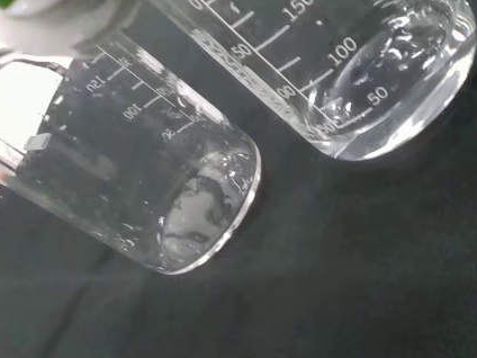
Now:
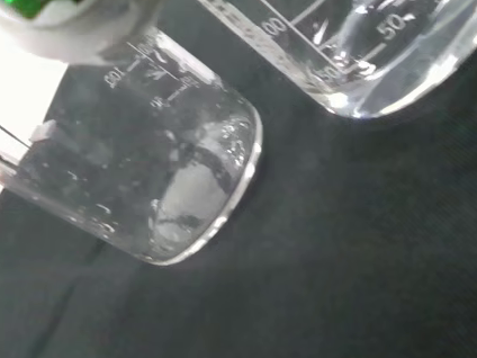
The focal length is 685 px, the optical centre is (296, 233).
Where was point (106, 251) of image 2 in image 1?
[113, 261]
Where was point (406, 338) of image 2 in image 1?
[383, 335]
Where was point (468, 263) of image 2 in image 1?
[431, 280]
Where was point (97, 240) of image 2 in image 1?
[105, 249]
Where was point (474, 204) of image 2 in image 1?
[437, 235]
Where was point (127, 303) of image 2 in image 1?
[137, 306]
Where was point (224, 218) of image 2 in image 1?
[228, 236]
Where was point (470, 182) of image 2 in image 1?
[435, 218]
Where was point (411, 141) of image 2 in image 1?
[389, 182]
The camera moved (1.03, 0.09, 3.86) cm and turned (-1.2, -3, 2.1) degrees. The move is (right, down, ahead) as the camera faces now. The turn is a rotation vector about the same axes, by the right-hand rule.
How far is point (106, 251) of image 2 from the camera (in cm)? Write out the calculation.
In image 1: (113, 261)
Lens distortion: small
Without the rotation = (113, 261) rotated by (1.2, 3, -2.1) degrees = (152, 252)
Parallax in x = 152 - 106 = 46 px
Pixels from centre = 152 - 296 = -144 px
Depth = (focal length * move right - pixels from centre * move ahead) / parallax = (685 * 1.03 - (-144) * 3.86) / 46 = (705.55 - (-555.84)) / 46 = 1261.39 / 46 = 27.4 cm
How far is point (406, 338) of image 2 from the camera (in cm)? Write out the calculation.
In image 1: (383, 335)
Lens distortion: small
Without the rotation = (383, 335) rotated by (1.2, 3, -2.1) degrees = (423, 317)
Parallax in y = 317 - 338 = -21 px
Pixels from centre = 317 - 233 = 84 px
Depth = (focal length * move down - pixels from centre * move ahead) / parallax = (685 * 0.09 - 84 * 3.86) / (-21) = (61.65 - 324.24) / (-21) = -262.59 / (-21) = 12.5 cm
